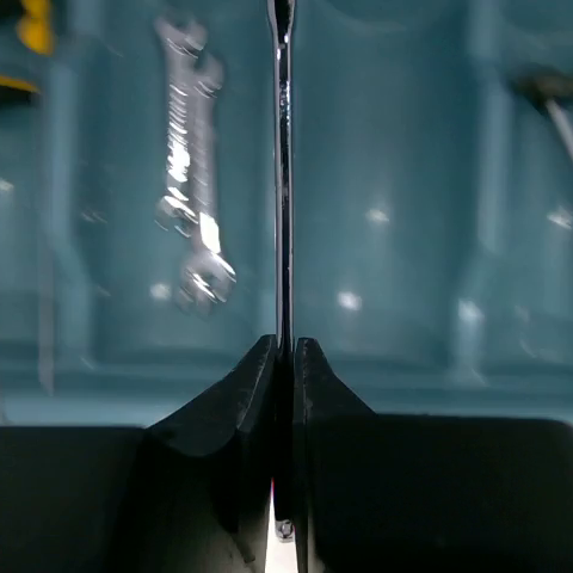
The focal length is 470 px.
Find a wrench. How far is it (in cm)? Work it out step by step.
Pixel: (182, 44)
Edges: (180, 29), (180, 233)
Apparent size = 233 - 29 = 204 px
Actual size: about 13.2 cm
Distance from the camera = focal length * actual size / apparent size = 470 * 13.2 / 204 = 30.4 cm
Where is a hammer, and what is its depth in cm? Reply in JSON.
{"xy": [553, 90], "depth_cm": 30.1}
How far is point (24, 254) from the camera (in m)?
0.301
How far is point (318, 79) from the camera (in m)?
0.311
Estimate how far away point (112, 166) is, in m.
0.296
